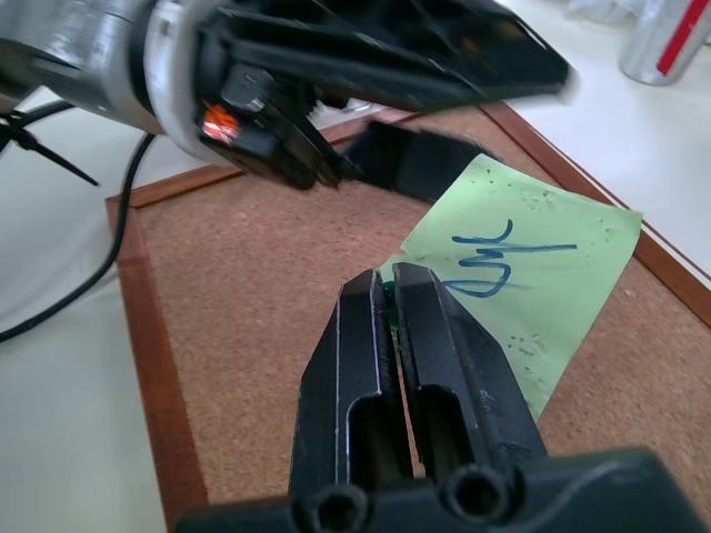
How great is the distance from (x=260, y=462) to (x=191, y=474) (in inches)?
1.19

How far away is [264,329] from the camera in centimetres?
22.7

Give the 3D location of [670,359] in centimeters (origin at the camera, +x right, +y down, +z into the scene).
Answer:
(16.1, 4.7, 21.9)

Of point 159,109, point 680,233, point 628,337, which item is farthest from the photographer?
point 680,233

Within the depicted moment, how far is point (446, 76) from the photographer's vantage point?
105mm

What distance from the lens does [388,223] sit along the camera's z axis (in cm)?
26.9

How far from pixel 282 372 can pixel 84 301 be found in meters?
0.13

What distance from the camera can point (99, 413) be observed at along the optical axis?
0.704ft

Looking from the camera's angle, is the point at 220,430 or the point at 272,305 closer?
the point at 220,430

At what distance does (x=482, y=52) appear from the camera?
0.337ft

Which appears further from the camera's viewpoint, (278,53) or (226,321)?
(226,321)

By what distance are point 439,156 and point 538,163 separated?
182 millimetres

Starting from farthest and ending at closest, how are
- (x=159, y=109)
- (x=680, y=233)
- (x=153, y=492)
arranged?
1. (x=680, y=233)
2. (x=153, y=492)
3. (x=159, y=109)

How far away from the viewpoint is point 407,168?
15.4 centimetres

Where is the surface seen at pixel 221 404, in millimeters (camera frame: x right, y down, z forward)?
(-60, 65, 205)

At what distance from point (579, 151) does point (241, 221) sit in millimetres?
259

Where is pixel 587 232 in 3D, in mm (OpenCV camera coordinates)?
(64, -9, 117)

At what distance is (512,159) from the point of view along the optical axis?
1.001 feet

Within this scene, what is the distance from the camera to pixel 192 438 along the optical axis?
0.20m

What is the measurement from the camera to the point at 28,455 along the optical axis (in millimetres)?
204

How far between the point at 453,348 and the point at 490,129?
0.29 m

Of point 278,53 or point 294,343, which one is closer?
point 278,53

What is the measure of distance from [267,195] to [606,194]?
0.767ft
